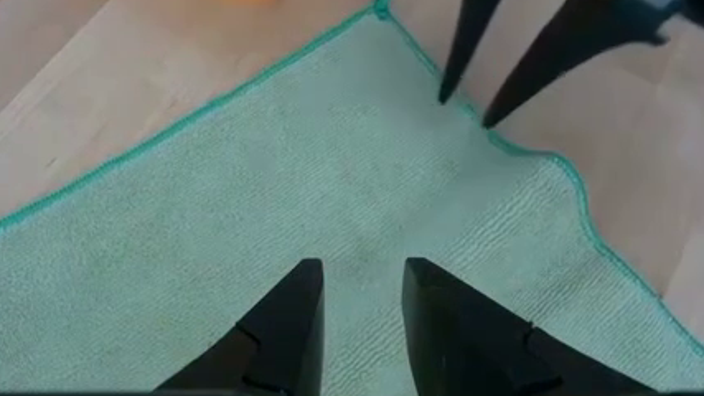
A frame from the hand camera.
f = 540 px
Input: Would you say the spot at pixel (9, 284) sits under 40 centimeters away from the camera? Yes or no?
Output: yes
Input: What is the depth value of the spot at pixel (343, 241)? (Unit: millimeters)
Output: 260 millimeters
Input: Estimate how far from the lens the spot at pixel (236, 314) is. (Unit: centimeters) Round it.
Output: 24 centimeters
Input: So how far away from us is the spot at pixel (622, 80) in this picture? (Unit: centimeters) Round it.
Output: 32 centimeters
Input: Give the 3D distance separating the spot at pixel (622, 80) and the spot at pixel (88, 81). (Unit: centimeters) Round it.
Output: 30 centimeters
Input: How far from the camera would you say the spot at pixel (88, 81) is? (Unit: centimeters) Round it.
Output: 26 centimeters
